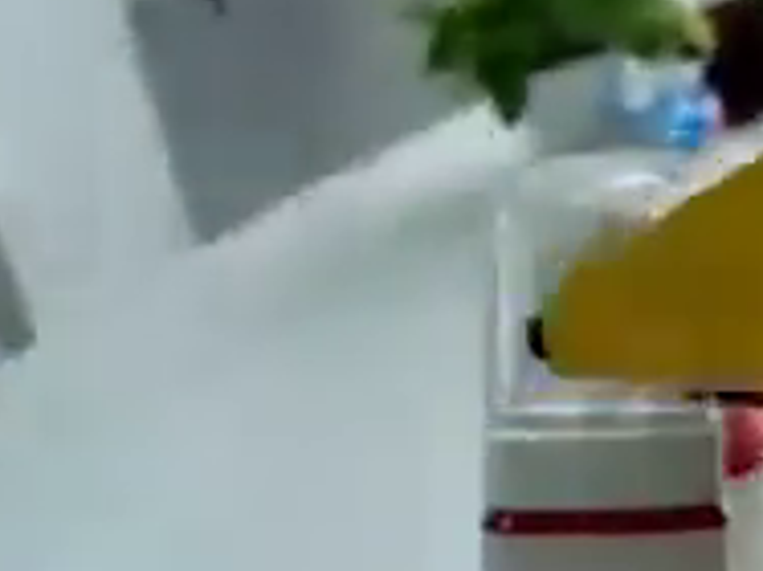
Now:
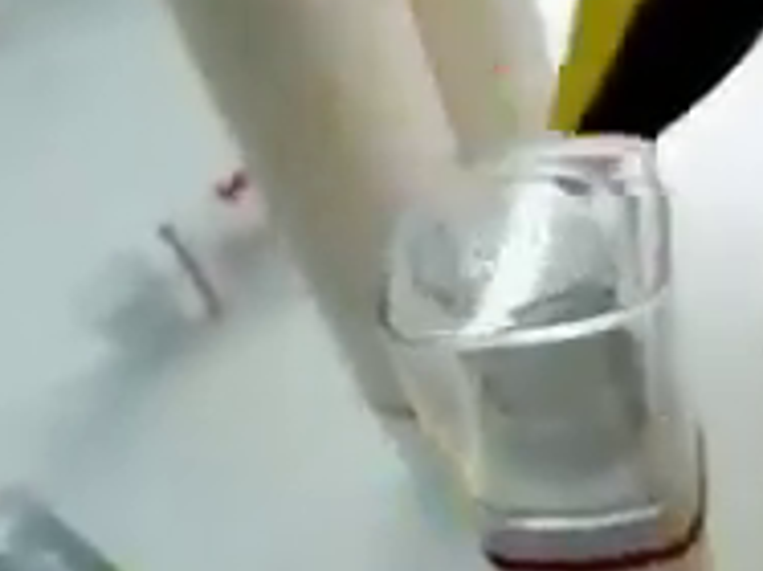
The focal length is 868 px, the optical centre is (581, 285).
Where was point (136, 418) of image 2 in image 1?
out of view
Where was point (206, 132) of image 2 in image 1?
hidden
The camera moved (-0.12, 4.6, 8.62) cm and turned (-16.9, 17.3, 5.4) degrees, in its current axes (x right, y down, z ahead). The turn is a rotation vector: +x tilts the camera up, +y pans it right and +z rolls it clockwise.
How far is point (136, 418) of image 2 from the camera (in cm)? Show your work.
In image 1: out of view, so can't triangulate
Estimated depth ≈ 24.1 cm
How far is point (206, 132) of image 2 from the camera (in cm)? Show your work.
In image 1: hidden, so can't triangulate
Estimated depth ≈ 36.7 cm
